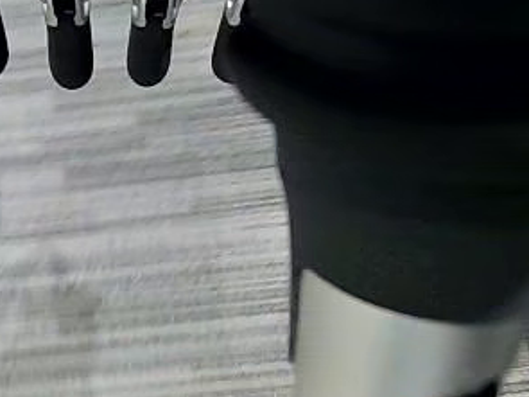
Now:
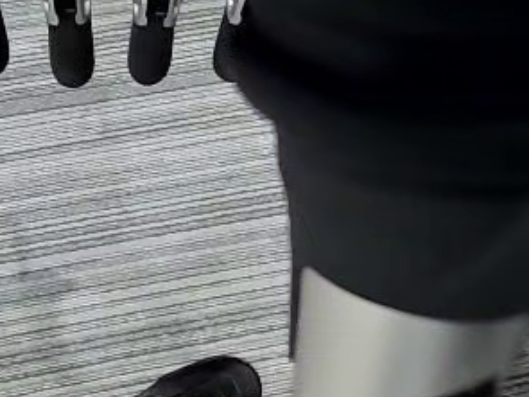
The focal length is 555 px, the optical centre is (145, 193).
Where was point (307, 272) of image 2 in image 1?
on the gripper
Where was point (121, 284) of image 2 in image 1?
[203, 356]
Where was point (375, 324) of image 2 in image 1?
on the gripper
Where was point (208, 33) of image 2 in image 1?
hidden
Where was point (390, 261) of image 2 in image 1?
on the gripper
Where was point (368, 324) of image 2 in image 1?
on the gripper
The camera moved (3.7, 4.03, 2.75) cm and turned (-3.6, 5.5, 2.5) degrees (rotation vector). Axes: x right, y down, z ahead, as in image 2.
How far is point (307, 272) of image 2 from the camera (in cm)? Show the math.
In image 1: it moves with the camera, so can't triangulate
Estimated depth ≈ 7.5 cm
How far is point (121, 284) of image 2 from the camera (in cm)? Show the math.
In image 1: (203, 356)
Lens distortion: small
Corrected for the turn = (203, 356) rotated by (3.6, -5.5, -2.5) degrees = (155, 316)
Shift in x = 155 - 121 = 34 px
Pixels from centre = 155 - 145 = 10 px
Depth = (focal length × move right - pixels from centre × move ahead) / shift = (555 × 3.7 - 10 × 2.75) / 34 = (2053.5 - 27.5) / 34 = 2026 / 34 = 59.6 cm
